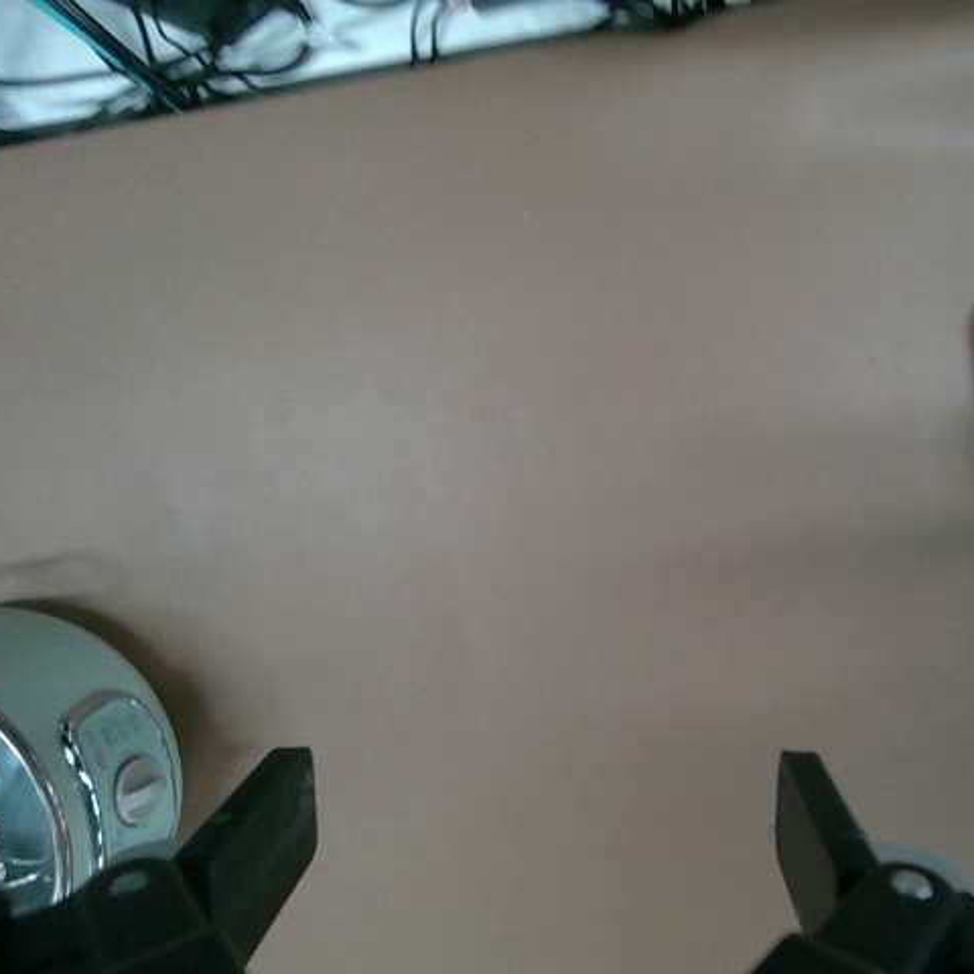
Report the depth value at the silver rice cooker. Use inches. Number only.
17.6
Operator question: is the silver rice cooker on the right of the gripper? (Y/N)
N
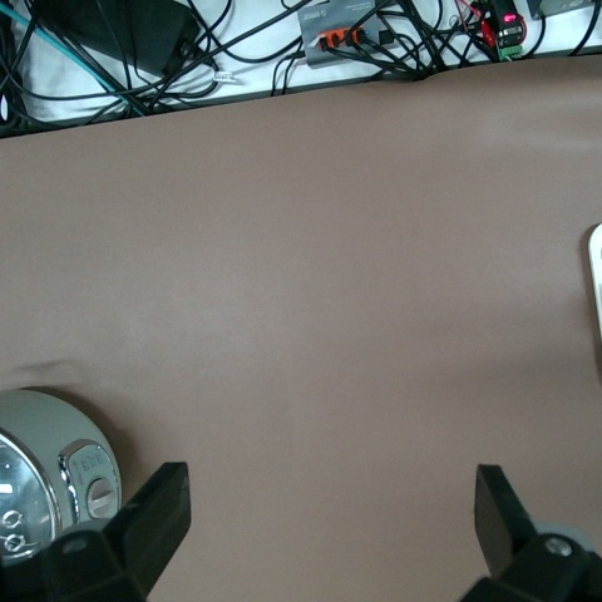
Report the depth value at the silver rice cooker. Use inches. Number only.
18.3
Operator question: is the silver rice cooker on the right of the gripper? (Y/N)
N
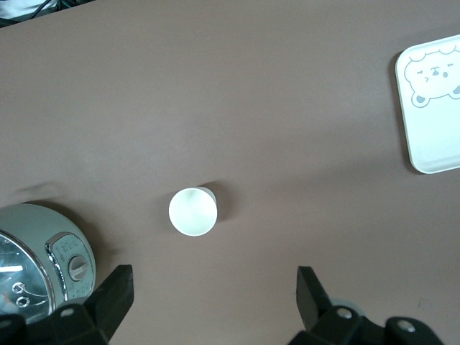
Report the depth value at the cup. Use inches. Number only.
17.9
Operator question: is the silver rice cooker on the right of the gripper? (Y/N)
N
